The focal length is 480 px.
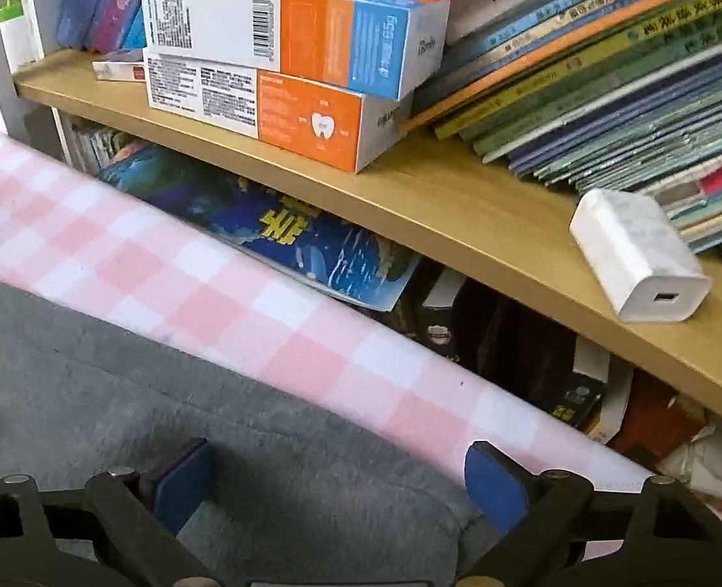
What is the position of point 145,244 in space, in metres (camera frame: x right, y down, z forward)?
(-0.111, -0.027, 0.231)

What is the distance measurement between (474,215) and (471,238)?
1.5cm

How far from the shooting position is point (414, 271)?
1.071 ft

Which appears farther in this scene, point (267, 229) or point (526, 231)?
point (267, 229)

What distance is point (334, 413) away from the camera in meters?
0.16

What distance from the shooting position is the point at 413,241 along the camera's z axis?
0.665ft

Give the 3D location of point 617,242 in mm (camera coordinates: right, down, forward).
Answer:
(97, -21, 164)

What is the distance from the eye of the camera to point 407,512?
0.14 meters

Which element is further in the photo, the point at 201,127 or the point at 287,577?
the point at 201,127

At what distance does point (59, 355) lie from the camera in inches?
6.51

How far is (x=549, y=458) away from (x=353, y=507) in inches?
3.22

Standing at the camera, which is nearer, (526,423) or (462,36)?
(526,423)

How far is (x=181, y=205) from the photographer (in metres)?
0.32

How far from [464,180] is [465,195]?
0.48 inches

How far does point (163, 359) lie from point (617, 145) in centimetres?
21.1

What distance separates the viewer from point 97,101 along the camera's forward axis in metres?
0.27

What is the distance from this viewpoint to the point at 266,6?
0.582 feet

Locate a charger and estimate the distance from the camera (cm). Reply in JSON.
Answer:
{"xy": [637, 266], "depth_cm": 15.4}
